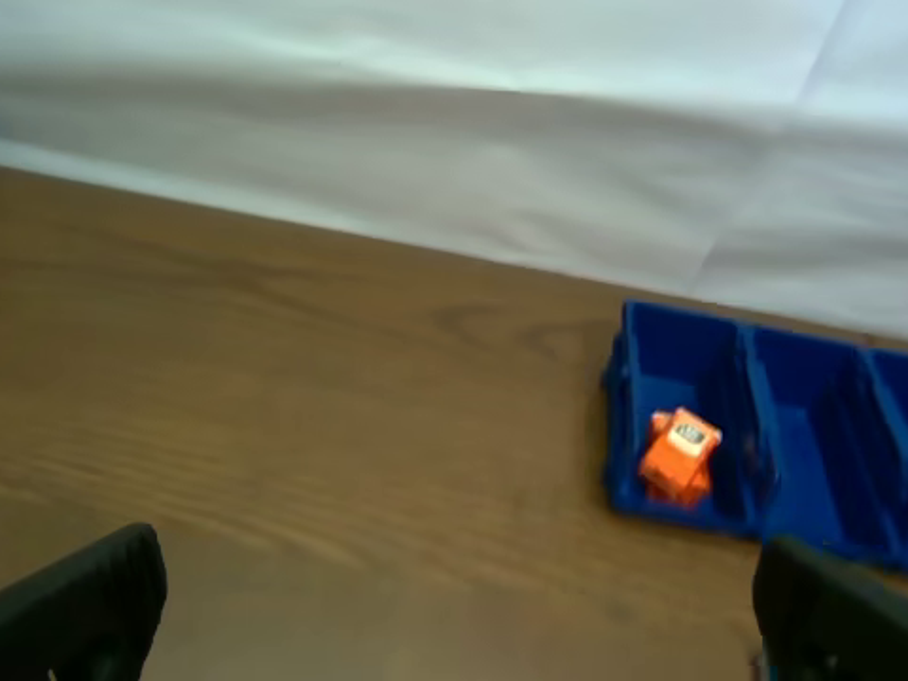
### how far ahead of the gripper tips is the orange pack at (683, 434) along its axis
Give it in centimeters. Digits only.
31.7

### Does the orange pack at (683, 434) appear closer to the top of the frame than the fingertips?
yes

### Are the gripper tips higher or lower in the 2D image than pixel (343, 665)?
higher

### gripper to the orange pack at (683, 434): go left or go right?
right

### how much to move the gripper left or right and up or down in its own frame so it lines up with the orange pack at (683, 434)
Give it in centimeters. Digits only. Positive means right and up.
15.6, -19.1

